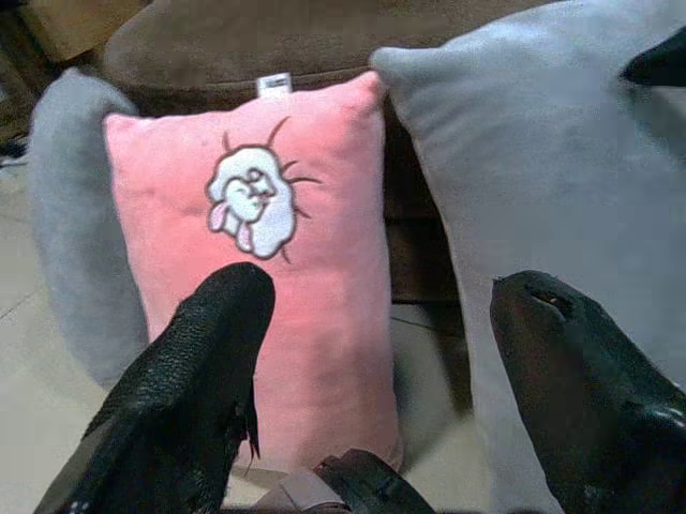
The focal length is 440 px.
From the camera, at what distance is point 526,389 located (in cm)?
8.9

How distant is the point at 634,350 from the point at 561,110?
0.724ft

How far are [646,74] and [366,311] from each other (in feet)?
0.812

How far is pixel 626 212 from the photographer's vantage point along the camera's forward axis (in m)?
0.260

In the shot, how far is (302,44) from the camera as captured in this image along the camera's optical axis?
1.198 ft

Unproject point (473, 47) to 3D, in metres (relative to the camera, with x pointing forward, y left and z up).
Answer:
(0.261, -0.074, 0.124)

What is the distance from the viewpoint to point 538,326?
83mm

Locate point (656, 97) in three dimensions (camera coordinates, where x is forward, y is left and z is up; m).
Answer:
(0.241, -0.169, 0.088)

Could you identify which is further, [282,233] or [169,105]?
[169,105]

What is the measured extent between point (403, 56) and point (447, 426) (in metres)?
0.396

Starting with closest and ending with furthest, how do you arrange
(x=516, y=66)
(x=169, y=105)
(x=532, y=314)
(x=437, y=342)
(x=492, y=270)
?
(x=532, y=314), (x=516, y=66), (x=492, y=270), (x=169, y=105), (x=437, y=342)

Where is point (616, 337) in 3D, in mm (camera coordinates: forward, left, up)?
(71, -44, -13)

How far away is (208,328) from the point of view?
7.1cm

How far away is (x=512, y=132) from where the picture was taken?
0.261 meters

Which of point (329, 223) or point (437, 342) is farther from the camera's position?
point (437, 342)

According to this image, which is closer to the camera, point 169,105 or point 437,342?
point 169,105

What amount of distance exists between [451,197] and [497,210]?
3.5cm

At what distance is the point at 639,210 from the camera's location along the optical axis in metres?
0.259

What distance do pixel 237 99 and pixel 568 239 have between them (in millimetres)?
309

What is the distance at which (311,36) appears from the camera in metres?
0.362

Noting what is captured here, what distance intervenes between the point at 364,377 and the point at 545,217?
0.683 feet

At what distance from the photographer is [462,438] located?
0.485 metres

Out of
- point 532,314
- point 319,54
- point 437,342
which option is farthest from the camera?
point 437,342
